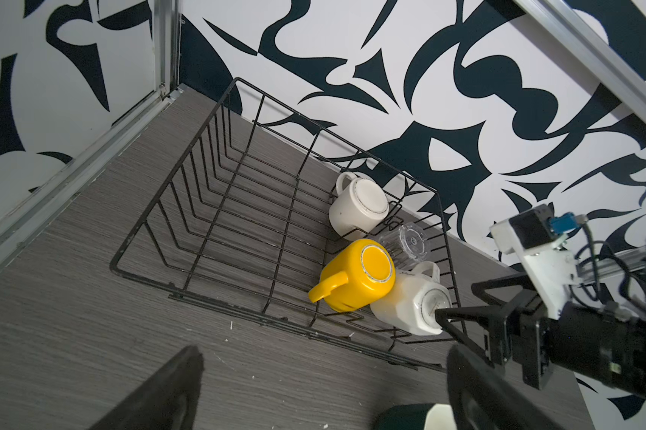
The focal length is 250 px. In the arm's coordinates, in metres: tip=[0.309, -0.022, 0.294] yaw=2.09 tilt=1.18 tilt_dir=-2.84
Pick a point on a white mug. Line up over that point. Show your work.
White mug: pixel (359, 208)
Going straight down, the gripper lands at: (211, 404)
Error right in the image ~ 0.159 m
Error up in the image ~ 0.251 m
Image right, in the arm's axes = (cos(yaw), sin(yaw)) = (cos(2.09), sin(2.09)) = (-0.496, 0.868)
Image up, in the arm's axes = (-sin(yaw), cos(yaw)) = (-0.868, -0.496)
Move = error right * image right + error up * image up = 0.159 * (-0.496, 0.868) + 0.251 * (-0.868, -0.496) = (-0.297, 0.014) m
Goal = tip + move = (0.309, -0.022) + (-0.297, 0.014) = (0.012, -0.008) m
Distance to move = sqrt((-0.297)**2 + 0.014**2) = 0.297 m
Lined up to begin with (within 0.02 m)? 0.297 >= 0.02, so no
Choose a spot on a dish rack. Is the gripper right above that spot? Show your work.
Dish rack: pixel (233, 240)
Going straight down, the gripper lands at: (211, 404)
Error right in the image ~ -0.017 m (measured parallel to the ground, though from here the point appears right of the landing spot)
Error up in the image ~ 0.196 m
Image right, in the arm's axes = (cos(yaw), sin(yaw)) = (cos(2.09), sin(2.09)) = (-0.496, 0.868)
Image up, in the arm's axes = (-sin(yaw), cos(yaw)) = (-0.868, -0.496)
Move = error right * image right + error up * image up = -0.017 * (-0.496, 0.868) + 0.196 * (-0.868, -0.496) = (-0.162, -0.112) m
Goal = tip + move = (0.309, -0.022) + (-0.162, -0.112) = (0.147, -0.134) m
Distance to move = sqrt((-0.162)**2 + (-0.112)**2) = 0.197 m
Lined up (within 0.02 m)? 0.197 >= 0.02, so no
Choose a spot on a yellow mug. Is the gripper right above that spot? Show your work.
Yellow mug: pixel (359, 276)
Going straight down, the gripper lands at: (211, 404)
Error right in the image ~ 0.131 m
Error up in the image ~ 0.122 m
Image right, in the arm's axes = (cos(yaw), sin(yaw)) = (cos(2.09), sin(2.09)) = (-0.496, 0.868)
Image up, in the arm's axes = (-sin(yaw), cos(yaw)) = (-0.868, -0.496)
Move = error right * image right + error up * image up = 0.131 * (-0.496, 0.868) + 0.122 * (-0.868, -0.496) = (-0.171, 0.053) m
Goal = tip + move = (0.309, -0.022) + (-0.171, 0.053) = (0.138, 0.031) m
Distance to move = sqrt((-0.171)**2 + 0.053**2) = 0.179 m
Lined up (within 0.02 m)? 0.179 >= 0.02, so no
